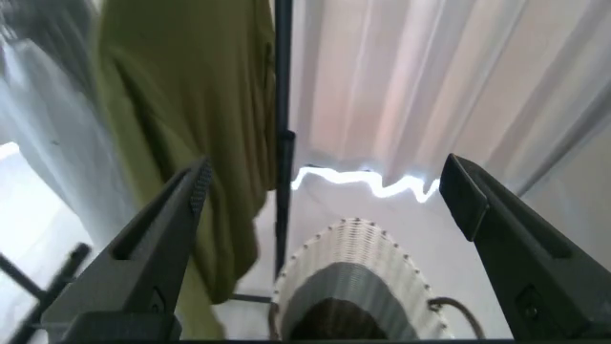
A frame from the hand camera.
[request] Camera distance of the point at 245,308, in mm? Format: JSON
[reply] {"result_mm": 1002}
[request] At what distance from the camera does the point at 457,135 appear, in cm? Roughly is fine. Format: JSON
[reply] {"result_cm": 125}
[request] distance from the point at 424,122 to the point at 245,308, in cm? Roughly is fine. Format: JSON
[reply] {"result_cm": 95}
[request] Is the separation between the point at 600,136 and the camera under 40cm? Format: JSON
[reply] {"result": false}
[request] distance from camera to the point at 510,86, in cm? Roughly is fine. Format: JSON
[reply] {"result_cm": 110}
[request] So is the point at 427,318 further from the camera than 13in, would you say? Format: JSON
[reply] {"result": true}
